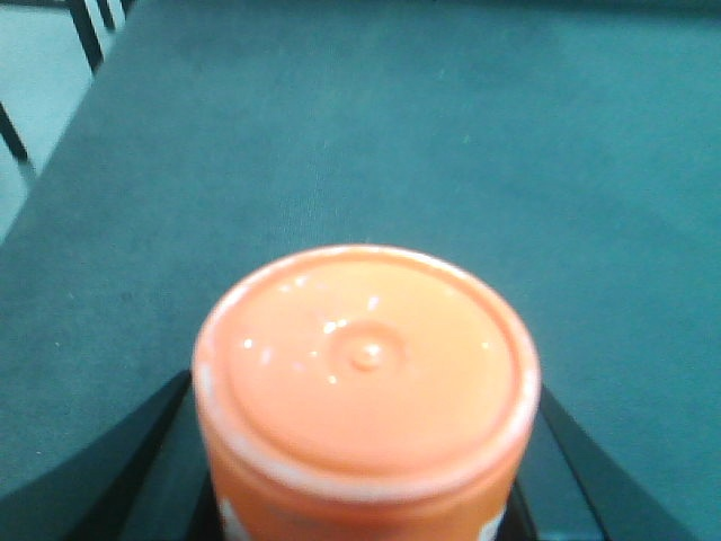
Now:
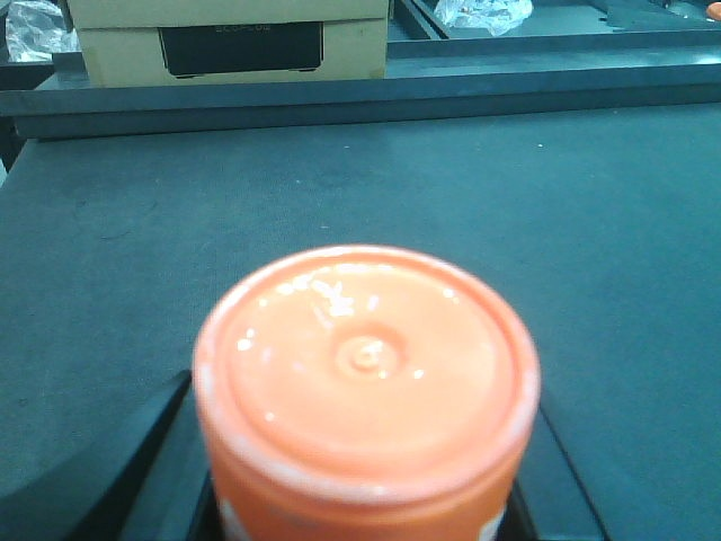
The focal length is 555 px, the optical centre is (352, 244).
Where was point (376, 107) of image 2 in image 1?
out of view
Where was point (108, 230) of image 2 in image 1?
[222, 106]
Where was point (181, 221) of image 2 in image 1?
[302, 107]
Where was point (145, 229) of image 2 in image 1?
[262, 110]
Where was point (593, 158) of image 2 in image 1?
out of view
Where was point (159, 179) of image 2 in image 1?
[281, 51]
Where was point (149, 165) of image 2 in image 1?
[272, 31]
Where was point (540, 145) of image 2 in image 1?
out of view
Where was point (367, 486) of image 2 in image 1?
moved
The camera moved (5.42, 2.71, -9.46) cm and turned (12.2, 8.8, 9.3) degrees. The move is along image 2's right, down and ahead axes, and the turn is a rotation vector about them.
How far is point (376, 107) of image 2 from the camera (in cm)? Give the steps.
Match in image 1: out of view, so can't triangulate
Estimated depth ≈ 92.2 cm
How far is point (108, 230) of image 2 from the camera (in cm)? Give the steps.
Match in image 1: (222, 106)
Lens distortion: small
Corrected for the turn = (222, 106) rotated by (-12.2, -8.8, -9.3) degrees = (121, 253)
Parallax in y = 253 - 230 = 23 px
Pixels from centre = 253 - 244 = 9 px
Depth = (focal length * move down - pixels from centre * move ahead) / parallax = (555 * 2.71 - 9 * (-9.46)) / 23 = (1504.05 - (-85.14)) / 23 = 1589.19 / 23 = 69.1 cm
